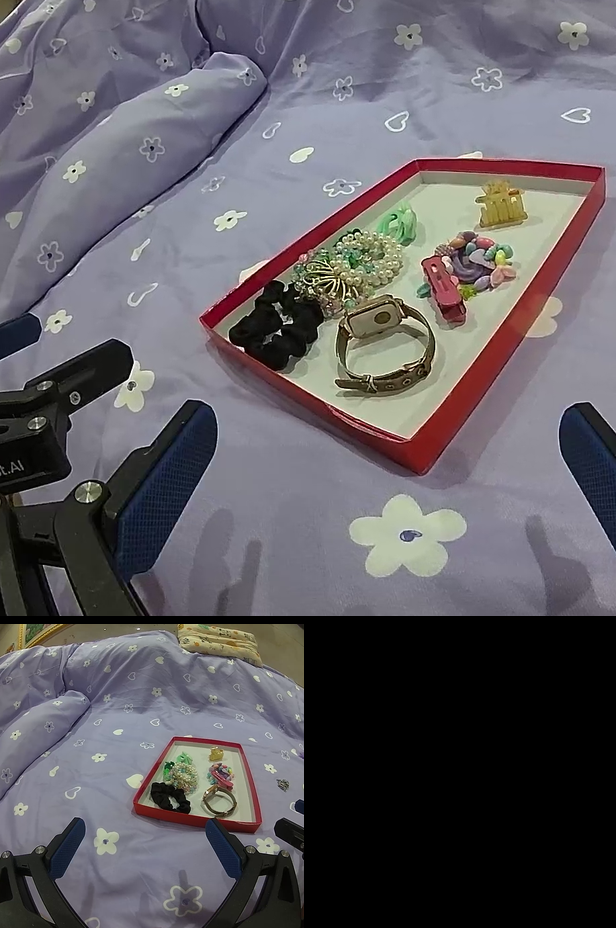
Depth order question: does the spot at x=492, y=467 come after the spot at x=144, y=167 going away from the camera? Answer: no
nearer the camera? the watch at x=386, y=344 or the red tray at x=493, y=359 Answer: Pretty sure it's the red tray.
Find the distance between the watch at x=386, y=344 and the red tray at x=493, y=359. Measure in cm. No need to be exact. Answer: About 8 cm apart.
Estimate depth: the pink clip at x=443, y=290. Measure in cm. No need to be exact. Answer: Around 25 cm.
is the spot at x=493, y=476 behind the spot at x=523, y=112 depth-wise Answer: no
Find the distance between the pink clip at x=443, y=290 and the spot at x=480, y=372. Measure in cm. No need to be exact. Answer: I get 8 cm.
